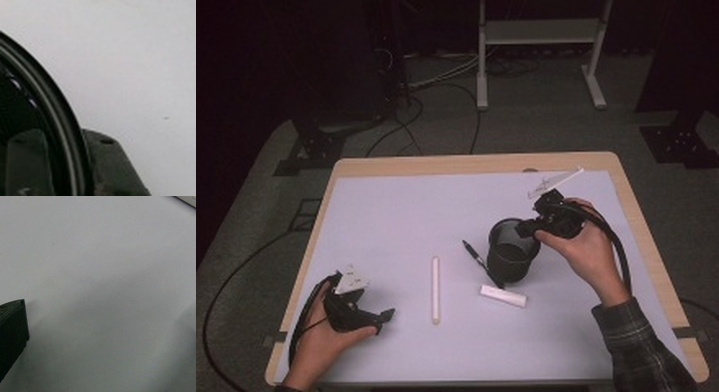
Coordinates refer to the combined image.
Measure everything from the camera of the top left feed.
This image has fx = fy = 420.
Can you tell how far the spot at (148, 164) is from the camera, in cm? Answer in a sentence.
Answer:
The distance from the camera to the spot at (148, 164) is 23.9 centimetres.
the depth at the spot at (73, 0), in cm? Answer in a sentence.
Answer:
From where the picture was taken, the spot at (73, 0) is about 29.0 centimetres away.
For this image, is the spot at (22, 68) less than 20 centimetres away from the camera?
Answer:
Yes
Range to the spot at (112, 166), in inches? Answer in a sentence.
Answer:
The distance between the lens and the spot at (112, 166) is 3.6 inches.
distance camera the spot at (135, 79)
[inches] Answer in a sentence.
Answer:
Relative to the camera, the spot at (135, 79) sits at a depth of 10.4 inches.
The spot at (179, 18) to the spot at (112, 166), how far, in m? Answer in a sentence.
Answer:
From the spot at (179, 18) to the spot at (112, 166) it is 0.215 metres.
